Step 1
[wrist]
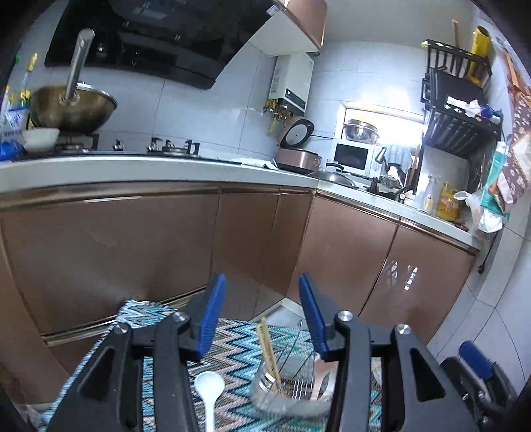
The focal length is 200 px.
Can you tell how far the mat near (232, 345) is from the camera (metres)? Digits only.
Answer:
0.370
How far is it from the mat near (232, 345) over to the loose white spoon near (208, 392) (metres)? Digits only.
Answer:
0.130
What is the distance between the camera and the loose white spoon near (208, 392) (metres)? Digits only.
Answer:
0.245
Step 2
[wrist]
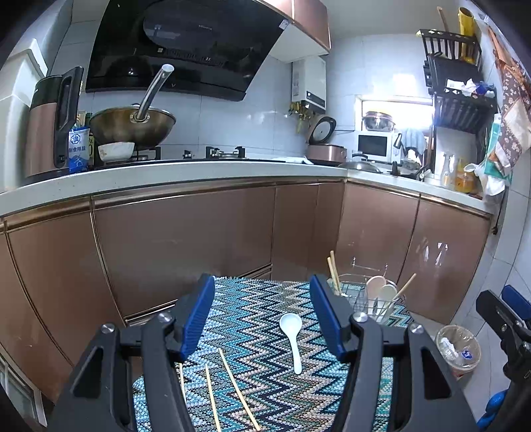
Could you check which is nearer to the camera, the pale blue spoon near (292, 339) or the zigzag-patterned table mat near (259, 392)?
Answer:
zigzag-patterned table mat
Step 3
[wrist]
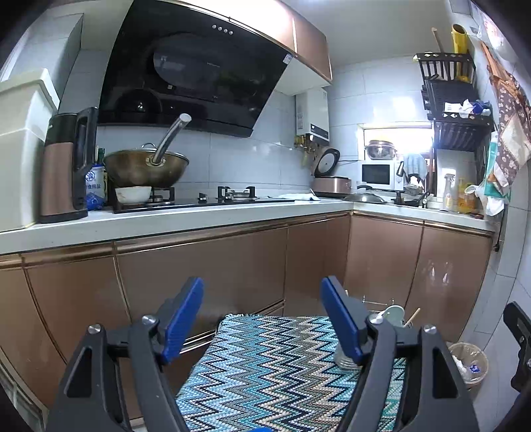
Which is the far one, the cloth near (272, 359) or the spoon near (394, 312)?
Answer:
cloth
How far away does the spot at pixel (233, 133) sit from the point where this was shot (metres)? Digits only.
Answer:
1.127
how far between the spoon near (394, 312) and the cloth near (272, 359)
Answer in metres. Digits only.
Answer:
0.303
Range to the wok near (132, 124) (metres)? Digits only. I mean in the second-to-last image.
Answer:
0.454
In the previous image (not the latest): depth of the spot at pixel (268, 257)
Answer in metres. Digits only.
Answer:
0.778
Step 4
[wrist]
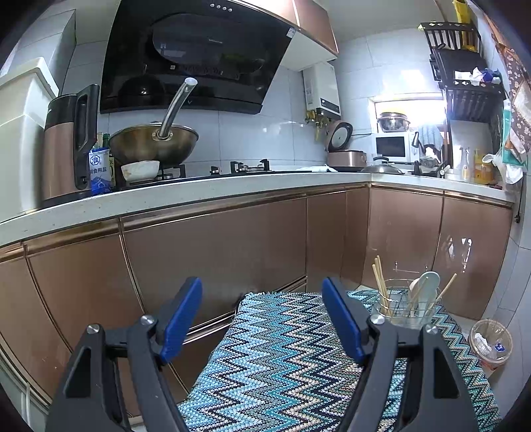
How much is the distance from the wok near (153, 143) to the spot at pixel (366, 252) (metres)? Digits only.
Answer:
1.229
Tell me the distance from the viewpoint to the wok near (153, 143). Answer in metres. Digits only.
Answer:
0.494
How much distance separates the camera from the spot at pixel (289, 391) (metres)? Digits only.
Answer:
0.267
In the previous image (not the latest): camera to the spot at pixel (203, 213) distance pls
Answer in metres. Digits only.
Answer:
0.500
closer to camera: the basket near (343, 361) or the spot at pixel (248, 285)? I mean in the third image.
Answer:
basket near (343, 361)
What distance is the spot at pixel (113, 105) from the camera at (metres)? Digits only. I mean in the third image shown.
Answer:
0.617
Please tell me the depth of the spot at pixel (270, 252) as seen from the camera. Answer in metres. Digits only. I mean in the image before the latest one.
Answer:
0.704
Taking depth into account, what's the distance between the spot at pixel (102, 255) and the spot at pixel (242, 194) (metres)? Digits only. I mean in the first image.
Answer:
0.429
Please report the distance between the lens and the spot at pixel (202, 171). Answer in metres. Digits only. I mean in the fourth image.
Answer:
1.028
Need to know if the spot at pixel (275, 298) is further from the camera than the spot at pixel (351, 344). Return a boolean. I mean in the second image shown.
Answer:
True
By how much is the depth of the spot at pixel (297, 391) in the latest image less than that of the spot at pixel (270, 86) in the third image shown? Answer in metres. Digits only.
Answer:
0.698
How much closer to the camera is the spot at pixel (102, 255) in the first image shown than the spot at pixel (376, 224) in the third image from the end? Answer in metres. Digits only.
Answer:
0.685
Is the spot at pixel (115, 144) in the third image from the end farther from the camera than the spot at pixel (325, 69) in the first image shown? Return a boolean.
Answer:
False
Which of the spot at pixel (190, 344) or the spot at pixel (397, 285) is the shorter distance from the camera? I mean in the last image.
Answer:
spot at pixel (190, 344)
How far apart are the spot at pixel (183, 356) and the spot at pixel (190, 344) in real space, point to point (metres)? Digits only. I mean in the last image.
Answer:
0.052
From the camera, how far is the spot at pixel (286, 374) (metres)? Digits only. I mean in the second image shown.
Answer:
0.296
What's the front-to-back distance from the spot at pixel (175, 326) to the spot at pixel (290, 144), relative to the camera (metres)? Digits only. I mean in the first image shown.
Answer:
1.407
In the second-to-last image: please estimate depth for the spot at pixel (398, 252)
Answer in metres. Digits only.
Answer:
0.943
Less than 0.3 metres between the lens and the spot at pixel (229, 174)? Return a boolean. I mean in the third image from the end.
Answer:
False
